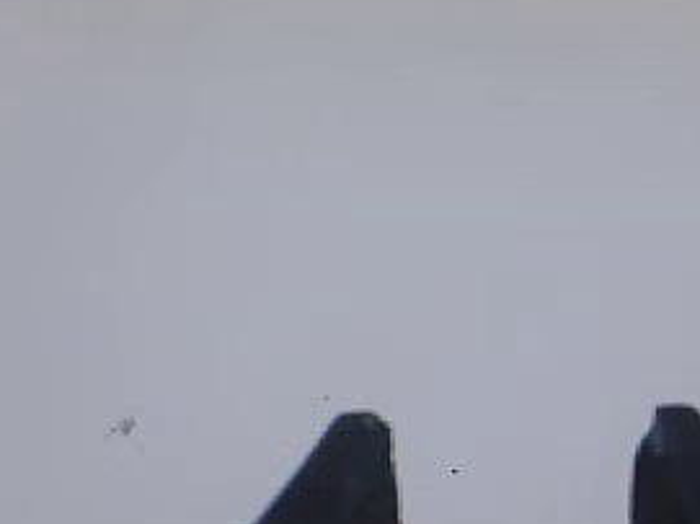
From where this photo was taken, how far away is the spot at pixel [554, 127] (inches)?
16.8

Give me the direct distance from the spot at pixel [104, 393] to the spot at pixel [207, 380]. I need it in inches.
1.1

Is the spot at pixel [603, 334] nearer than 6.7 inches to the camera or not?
No

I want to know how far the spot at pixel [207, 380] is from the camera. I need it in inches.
15.0

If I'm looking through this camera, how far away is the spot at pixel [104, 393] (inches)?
15.0

